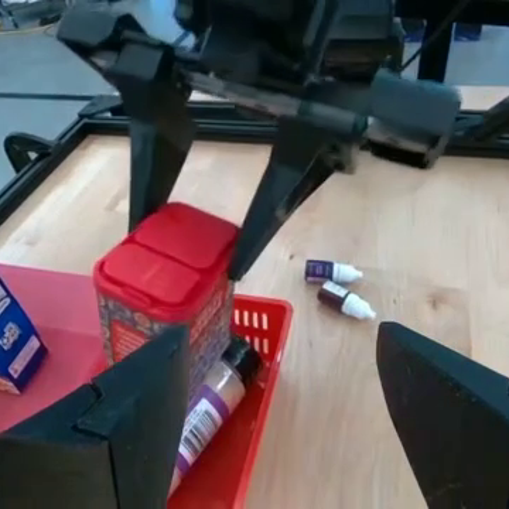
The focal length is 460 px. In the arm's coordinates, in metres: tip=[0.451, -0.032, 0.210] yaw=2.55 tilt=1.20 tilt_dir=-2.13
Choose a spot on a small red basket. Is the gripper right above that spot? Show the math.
Small red basket: at (256, 371)
Spot straight below the gripper: below the image
Gap right in the image: about -0.012 m
Gap up in the image: about 0.113 m
Image right, in the arm's axes = (cos(yaw), sin(yaw)) = (cos(2.55), sin(2.55)) = (-0.830, 0.558)
Image up, in the arm's axes = (-sin(yaw), cos(yaw)) = (-0.558, -0.830)
Move = gap right * image right + gap up * image up = -0.012 * (-0.830, 0.558) + 0.113 * (-0.558, -0.830) = (-0.053, -0.100) m
Goal = tip + move = (0.451, -0.032) + (-0.053, -0.100) = (0.398, -0.132) m
Distance to move = sqrt((-0.053)^2 + (-0.100)^2) = 0.113 m
Lined up (within 0.02 m)? 0.113 >= 0.02, so no
